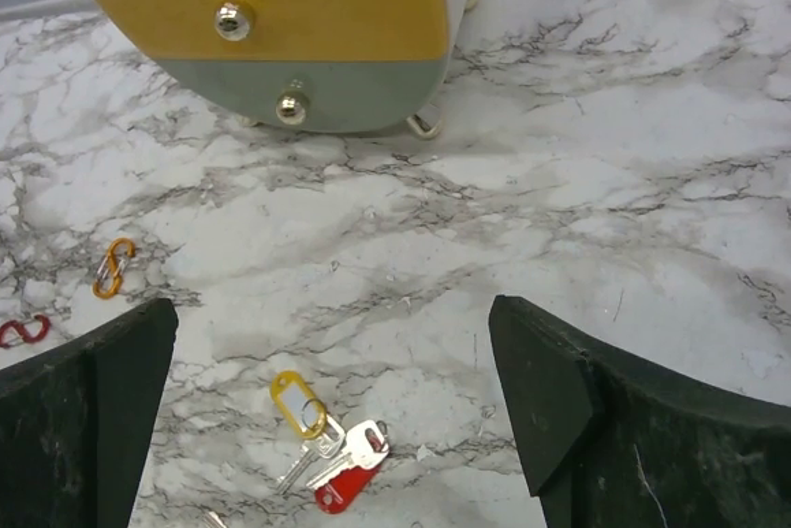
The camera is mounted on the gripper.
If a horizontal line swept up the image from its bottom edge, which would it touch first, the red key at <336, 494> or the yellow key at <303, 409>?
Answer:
The red key
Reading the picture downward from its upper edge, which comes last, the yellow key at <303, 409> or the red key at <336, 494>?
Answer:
The red key
